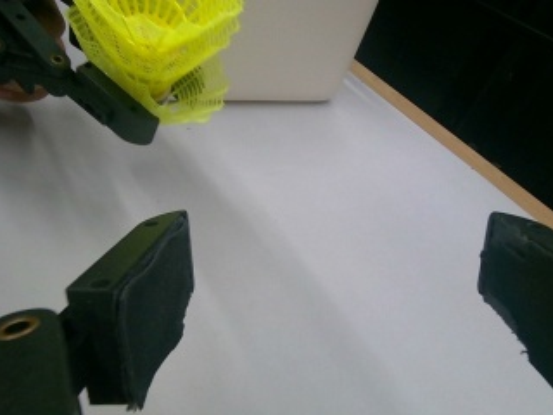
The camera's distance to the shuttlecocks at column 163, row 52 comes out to 0.154 metres.
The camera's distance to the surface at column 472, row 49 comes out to 1.346 metres.
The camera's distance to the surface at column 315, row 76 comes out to 0.392 metres.
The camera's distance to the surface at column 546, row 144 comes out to 1.381 metres.
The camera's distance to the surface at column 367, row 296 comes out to 0.244 metres.
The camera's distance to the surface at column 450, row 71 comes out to 1.425 metres.
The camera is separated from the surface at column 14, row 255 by 0.203 metres.
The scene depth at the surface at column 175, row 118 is 0.193 metres.
